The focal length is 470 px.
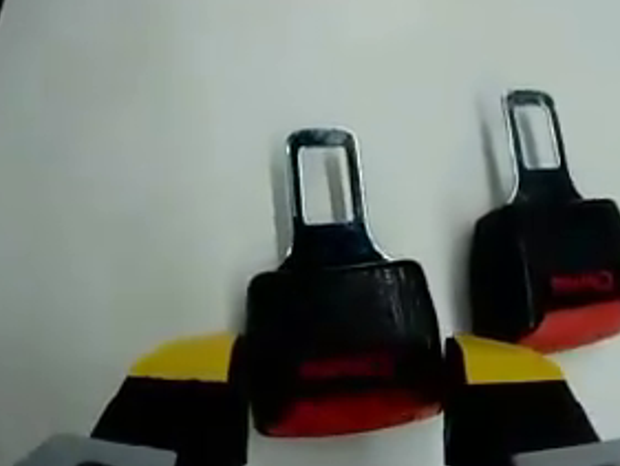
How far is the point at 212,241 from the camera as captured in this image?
0.144 m

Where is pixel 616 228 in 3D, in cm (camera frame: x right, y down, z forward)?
(9.5, 0.3, 12.5)

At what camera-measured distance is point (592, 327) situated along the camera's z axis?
0.123 m

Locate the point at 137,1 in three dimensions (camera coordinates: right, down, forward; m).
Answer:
(-0.071, -0.090, 0.163)

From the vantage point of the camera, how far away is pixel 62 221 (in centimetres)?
14.2

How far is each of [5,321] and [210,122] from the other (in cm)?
10.0

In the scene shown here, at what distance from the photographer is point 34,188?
0.144 meters

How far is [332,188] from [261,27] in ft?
0.226

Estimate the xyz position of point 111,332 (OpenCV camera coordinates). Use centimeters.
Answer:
(-6.1, 3.3, 13.6)

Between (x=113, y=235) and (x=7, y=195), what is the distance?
0.046m

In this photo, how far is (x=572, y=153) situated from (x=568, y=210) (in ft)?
0.149

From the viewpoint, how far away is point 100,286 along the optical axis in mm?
139

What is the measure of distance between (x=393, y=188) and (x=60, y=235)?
112 mm

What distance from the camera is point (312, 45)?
6.37 inches

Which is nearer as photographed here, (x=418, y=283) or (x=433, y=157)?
(x=418, y=283)

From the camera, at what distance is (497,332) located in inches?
5.05

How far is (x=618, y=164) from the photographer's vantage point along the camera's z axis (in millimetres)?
159

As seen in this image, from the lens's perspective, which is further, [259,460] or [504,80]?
[504,80]

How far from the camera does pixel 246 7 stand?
0.164m

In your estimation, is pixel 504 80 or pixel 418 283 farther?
pixel 504 80

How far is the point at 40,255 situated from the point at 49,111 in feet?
0.175
